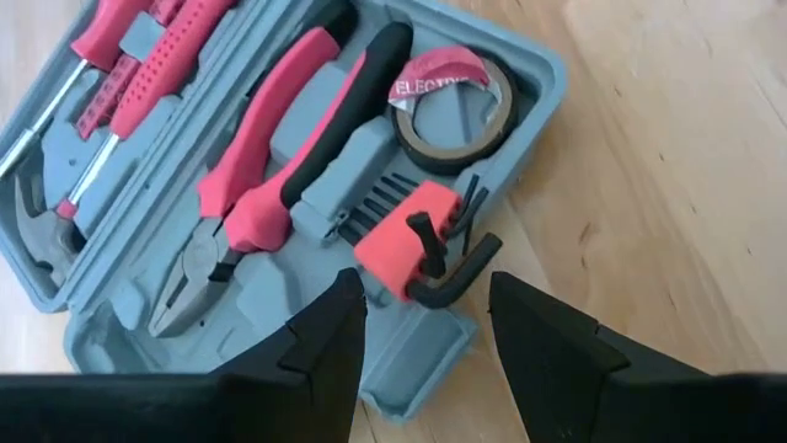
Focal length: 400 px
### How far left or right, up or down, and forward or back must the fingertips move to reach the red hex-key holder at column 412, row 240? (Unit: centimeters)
left by 0.5 cm; up by 0.7 cm; forward by 2.2 cm

